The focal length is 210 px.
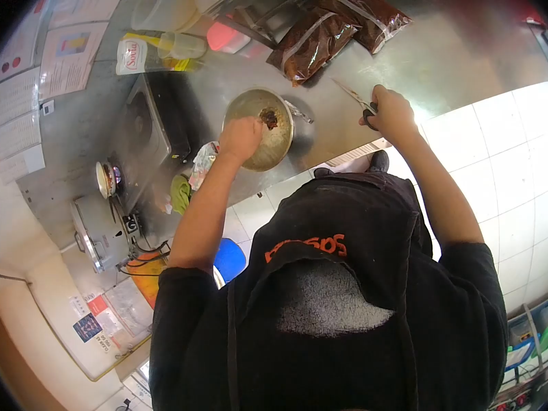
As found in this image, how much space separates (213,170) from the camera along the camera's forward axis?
39.1 cm

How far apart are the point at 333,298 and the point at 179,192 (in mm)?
681

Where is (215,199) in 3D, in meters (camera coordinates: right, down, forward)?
(-0.105, -0.010, 0.366)

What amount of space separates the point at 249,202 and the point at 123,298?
2.317 metres

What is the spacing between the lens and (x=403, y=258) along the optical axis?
0.557 feet

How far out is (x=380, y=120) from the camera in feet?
1.081

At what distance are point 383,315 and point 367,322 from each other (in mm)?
17

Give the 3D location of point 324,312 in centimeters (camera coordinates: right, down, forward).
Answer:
(4.8, 10.3, 17.9)

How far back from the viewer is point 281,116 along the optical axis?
1.607ft

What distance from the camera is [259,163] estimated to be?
19.76 inches

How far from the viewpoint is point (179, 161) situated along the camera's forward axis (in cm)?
69.7

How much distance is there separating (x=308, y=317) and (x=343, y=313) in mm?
34

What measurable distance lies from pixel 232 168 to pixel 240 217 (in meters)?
1.434

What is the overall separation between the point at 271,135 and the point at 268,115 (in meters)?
0.054

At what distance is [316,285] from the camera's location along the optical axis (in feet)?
0.686

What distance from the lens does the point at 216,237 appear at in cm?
37.1

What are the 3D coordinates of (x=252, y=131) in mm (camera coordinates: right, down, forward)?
(-44, -153, 415)

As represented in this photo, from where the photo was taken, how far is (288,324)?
6.95 inches
